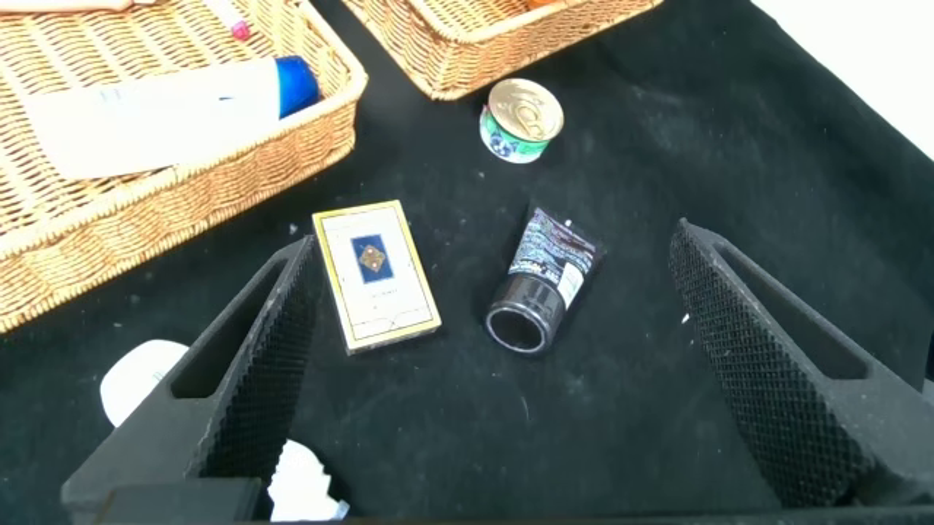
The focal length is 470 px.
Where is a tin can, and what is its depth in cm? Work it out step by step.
Position in the image: (523, 114)
Edges: (496, 154), (541, 87)
Size in pixels = sqrt((541 - 496)^2 + (154 - 87)^2) = 81 px
Actual size: about 6.8 cm
Depth = focal length * actual size / size in pixels = 470 * 6.8 / 81 = 39.5 cm
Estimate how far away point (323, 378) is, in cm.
28.7
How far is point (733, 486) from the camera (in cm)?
32.6
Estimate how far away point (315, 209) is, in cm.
33.5
